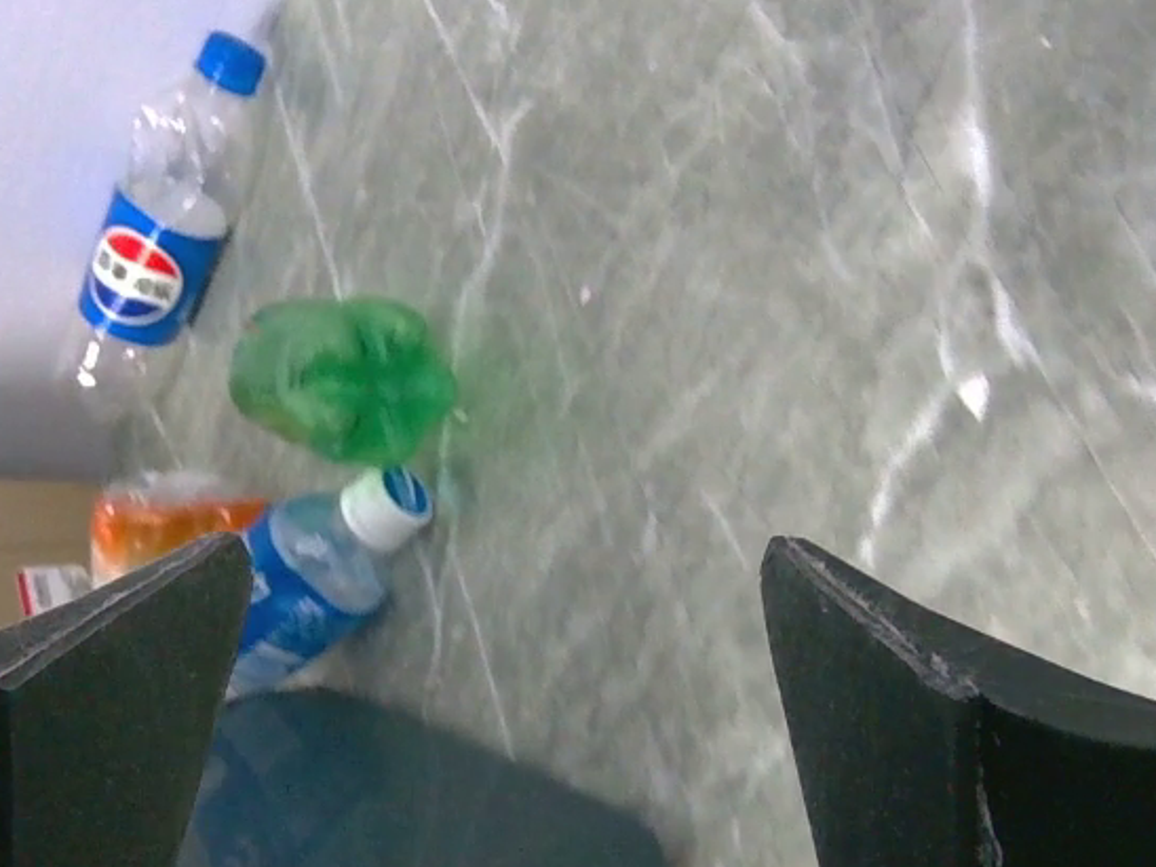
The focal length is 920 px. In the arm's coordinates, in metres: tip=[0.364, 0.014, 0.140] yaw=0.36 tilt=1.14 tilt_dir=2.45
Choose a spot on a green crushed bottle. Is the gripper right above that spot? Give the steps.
Green crushed bottle: at (342, 382)
Going straight down, the gripper lands at: (886, 529)
Error right in the image ≈ -0.159 m
Error up in the image ≈ 0.045 m
Image right, in the arm's axes = (cos(yaw), sin(yaw)) = (cos(0.36), sin(0.36)) = (0.936, 0.352)
Image up, in the arm's axes = (-sin(yaw), cos(yaw)) = (-0.352, 0.936)
Move = error right × image right + error up × image up = -0.159 × (0.936, 0.352) + 0.045 × (-0.352, 0.936) = (-0.165, -0.014) m
Goal = tip + move = (0.364, 0.014) + (-0.165, -0.014) = (0.199, 0.000) m
Distance to move = √((-0.165)² + (-0.014)²) = 0.166 m
Lined up (within 0.02 m)? 0.166 ≥ 0.02, so no
